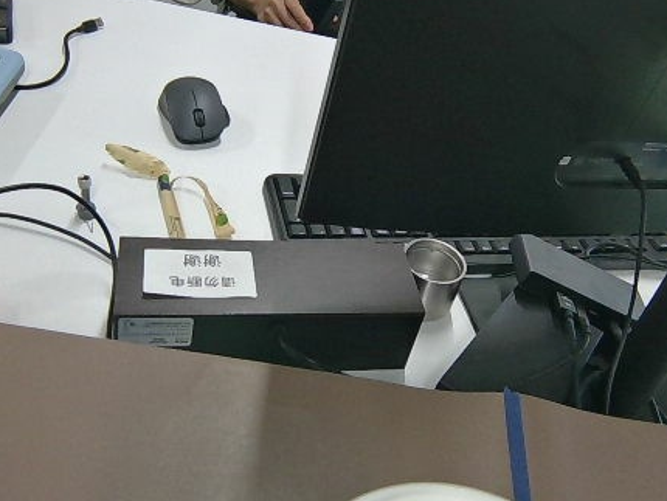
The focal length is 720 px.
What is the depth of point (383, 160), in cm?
46.7
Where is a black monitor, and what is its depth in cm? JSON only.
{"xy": [559, 17], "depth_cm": 41.4}
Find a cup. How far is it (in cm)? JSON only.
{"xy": [438, 266], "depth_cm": 64.6}
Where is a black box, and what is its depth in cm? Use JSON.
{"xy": [338, 306], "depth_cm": 53.5}
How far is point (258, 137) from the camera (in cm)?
80.2
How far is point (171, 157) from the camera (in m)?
0.740
